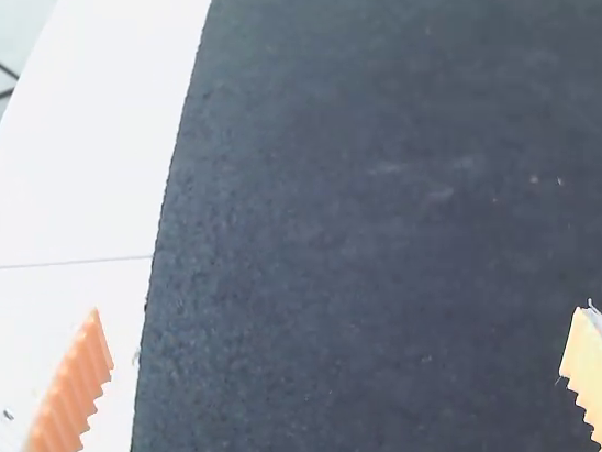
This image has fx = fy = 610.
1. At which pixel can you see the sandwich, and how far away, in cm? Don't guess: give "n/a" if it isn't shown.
n/a
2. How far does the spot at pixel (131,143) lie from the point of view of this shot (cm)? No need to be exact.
53 cm
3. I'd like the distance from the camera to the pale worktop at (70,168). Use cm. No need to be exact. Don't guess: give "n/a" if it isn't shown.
54 cm
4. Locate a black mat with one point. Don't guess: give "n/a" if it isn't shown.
(401,168)
